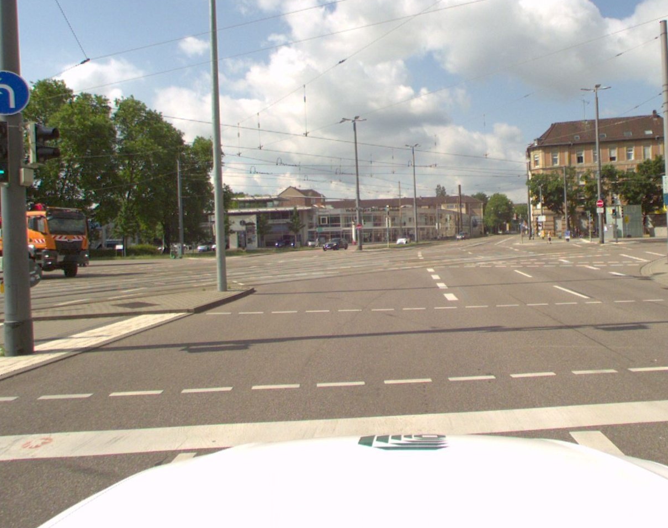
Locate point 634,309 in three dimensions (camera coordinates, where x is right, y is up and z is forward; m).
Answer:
(6.14, -0.91, 10.32)

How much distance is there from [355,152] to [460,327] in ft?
159

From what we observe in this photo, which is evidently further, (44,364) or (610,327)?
(610,327)

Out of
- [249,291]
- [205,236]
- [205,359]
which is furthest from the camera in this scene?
[205,236]

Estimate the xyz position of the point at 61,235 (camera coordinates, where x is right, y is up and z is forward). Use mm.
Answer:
(-13120, 1498, 27928)

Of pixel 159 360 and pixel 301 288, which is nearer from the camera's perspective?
pixel 159 360

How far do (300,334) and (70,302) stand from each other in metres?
9.36

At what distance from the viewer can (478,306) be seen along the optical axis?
11.6 meters

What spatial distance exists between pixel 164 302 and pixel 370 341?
22.3 feet

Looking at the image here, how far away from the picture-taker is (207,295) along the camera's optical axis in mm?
14201

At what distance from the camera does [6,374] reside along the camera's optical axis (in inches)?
265

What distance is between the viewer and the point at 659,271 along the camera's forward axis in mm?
18475

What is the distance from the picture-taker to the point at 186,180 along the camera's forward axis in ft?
230

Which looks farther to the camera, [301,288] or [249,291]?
[301,288]

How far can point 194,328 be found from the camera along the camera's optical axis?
976 cm

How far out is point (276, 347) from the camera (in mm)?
7806

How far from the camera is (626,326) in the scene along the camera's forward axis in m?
8.54

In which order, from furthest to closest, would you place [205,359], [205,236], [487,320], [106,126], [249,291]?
[205,236], [106,126], [249,291], [487,320], [205,359]

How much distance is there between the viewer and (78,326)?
10731 mm

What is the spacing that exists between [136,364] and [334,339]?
2.71 metres

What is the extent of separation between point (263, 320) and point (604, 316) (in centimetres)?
647

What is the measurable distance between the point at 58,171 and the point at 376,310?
57.9 m

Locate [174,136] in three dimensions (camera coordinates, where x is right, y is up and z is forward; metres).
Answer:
(-23.25, 18.98, 82.20)
